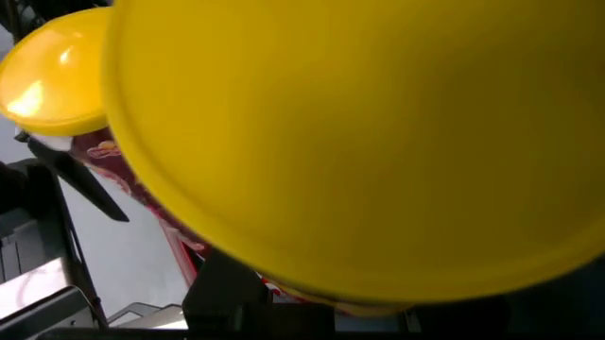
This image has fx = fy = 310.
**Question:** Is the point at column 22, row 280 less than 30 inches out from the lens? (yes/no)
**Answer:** yes

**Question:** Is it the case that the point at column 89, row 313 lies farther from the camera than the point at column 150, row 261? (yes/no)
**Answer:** no

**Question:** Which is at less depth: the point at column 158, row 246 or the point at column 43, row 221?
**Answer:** the point at column 43, row 221

